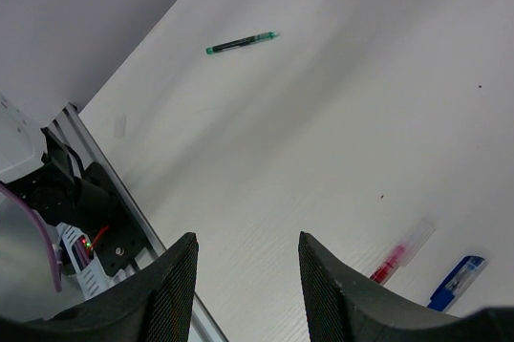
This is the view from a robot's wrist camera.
The blue pen at (466, 270) — how far ahead of the fingertips along the approach axis in m? Just the number.
=> 0.058
State the distance between the gripper fingertips and the green pen at (268, 35). I need it in m. Just the number.
=> 0.431
The blue pen at (466, 270), left or right of the fingertips, and how much in m? Just the number. Positive means right.
=> 0.171
